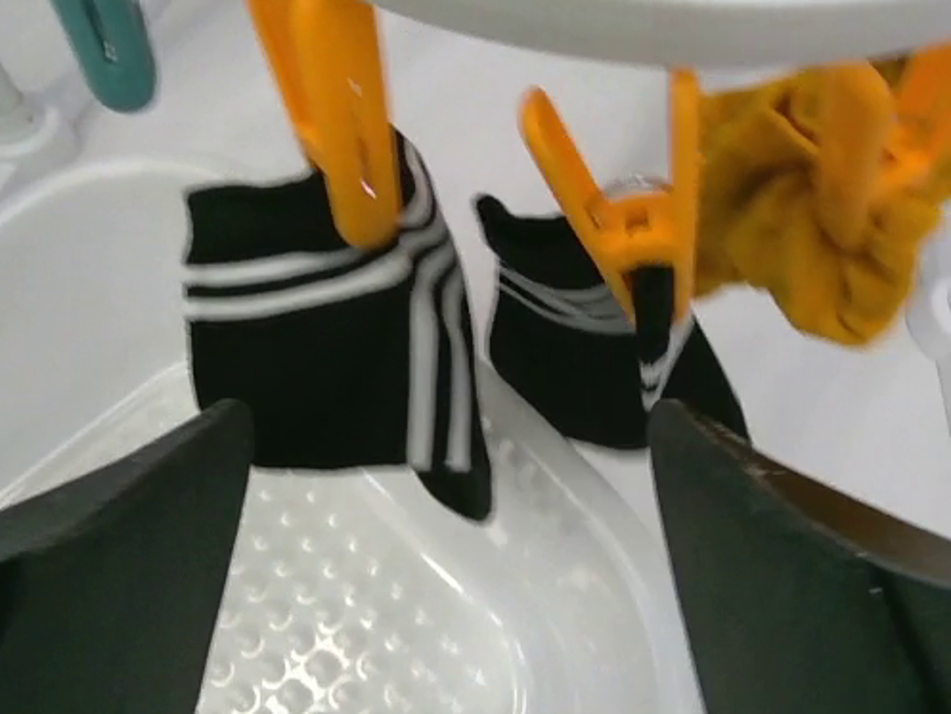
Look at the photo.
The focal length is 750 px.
Q1. does the tool need to go right to center on the white perforated basket located at column 393, row 651
Answer yes or no.
A1. no

Q2. The white perforated basket located at column 393, row 651: still ahead of the fingertips after they advance 40 mm in the direction they face? Answer yes or no.
A2. no

